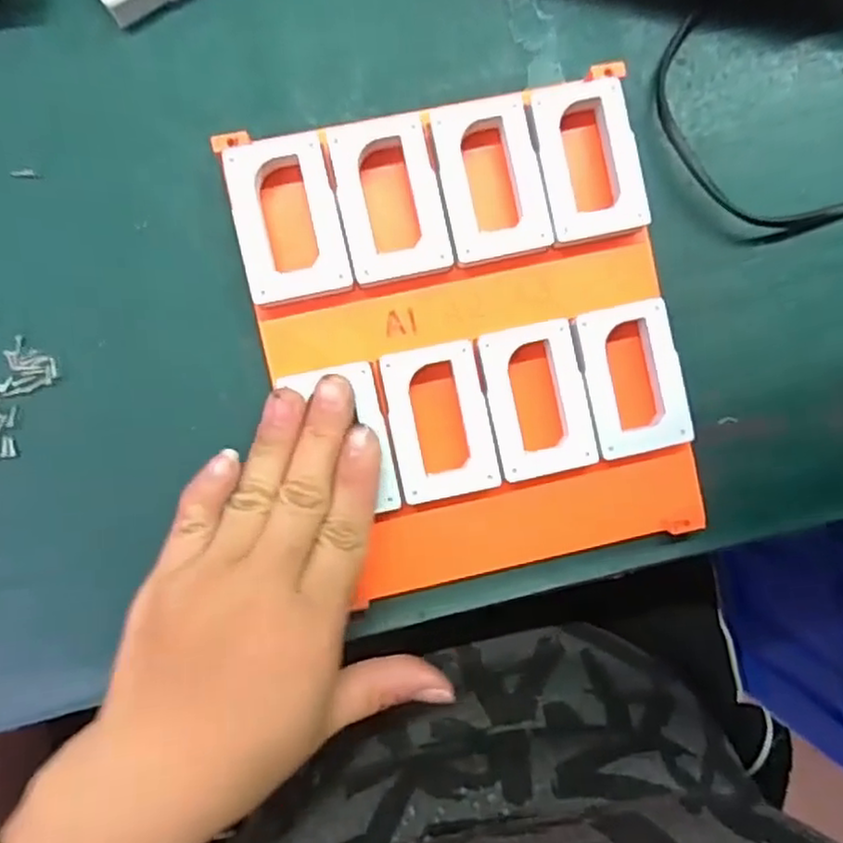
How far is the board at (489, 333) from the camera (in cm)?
28.2
